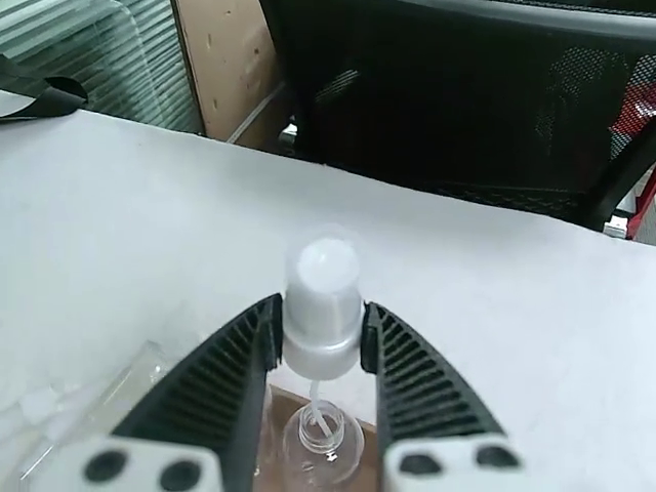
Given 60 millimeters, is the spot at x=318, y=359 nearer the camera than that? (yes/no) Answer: no
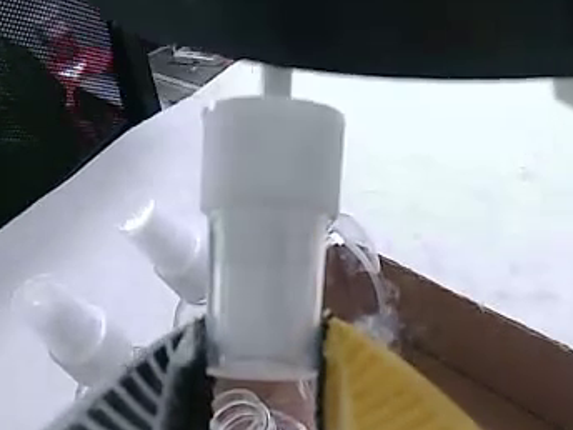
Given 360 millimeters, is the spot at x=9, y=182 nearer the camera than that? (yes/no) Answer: no
